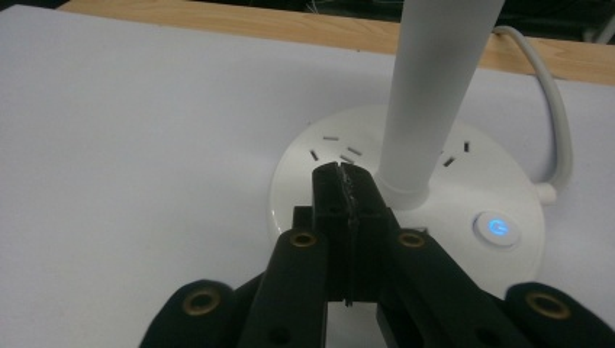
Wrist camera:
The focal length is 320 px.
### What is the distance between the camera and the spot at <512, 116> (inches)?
8.0 inches

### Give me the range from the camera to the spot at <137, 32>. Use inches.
11.9 inches

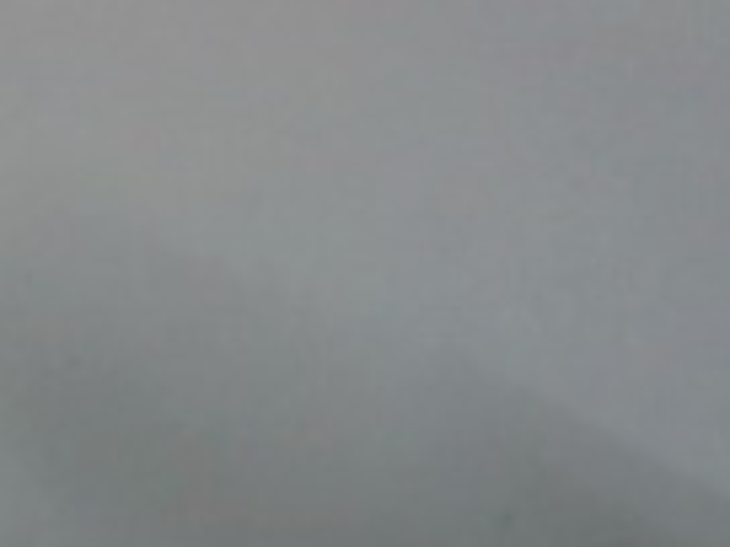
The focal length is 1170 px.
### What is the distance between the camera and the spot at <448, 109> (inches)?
7.3 inches

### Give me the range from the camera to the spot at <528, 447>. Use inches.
6.0 inches

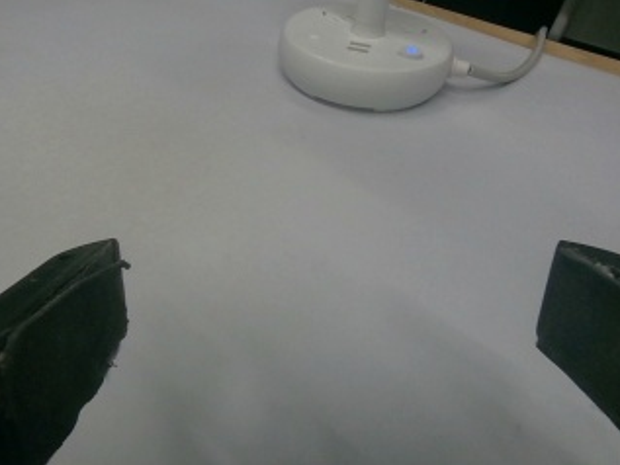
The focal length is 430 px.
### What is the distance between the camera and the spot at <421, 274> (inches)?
7.2 inches

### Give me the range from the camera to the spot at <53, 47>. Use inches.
11.8 inches

